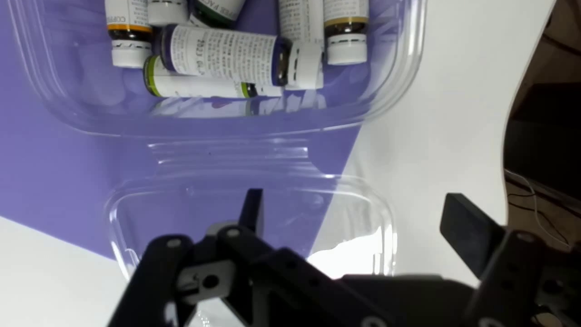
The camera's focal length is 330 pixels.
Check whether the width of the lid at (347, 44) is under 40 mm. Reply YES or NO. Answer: YES
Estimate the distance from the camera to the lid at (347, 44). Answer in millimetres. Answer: 178 mm
